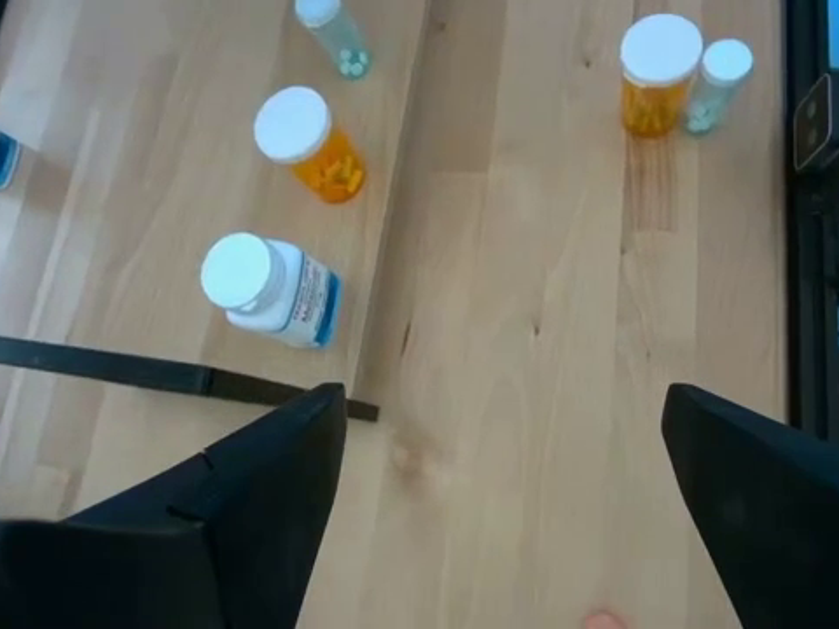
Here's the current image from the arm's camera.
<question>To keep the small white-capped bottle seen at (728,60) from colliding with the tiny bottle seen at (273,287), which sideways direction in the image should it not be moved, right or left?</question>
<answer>left</answer>
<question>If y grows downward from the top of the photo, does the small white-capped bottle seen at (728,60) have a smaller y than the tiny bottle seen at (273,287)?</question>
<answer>yes</answer>
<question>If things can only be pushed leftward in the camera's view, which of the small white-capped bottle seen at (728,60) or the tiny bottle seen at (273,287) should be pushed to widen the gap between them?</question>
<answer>the tiny bottle</answer>
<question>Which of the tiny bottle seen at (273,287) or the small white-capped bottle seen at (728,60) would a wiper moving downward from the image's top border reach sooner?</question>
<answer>the small white-capped bottle</answer>
